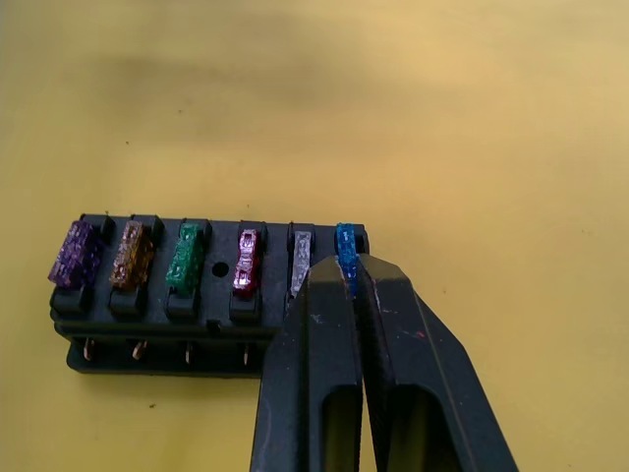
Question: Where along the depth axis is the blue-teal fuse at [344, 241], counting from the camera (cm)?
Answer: About 11.4 centimetres from the camera.

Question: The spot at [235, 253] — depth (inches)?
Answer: I'd estimate 4.8 inches.

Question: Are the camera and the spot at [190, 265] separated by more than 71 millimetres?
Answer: Yes.

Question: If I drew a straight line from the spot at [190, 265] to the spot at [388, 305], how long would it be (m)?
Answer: Estimated: 0.063 metres.

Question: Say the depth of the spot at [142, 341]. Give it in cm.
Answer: 11.7 centimetres from the camera.

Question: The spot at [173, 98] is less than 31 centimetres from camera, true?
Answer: Yes.

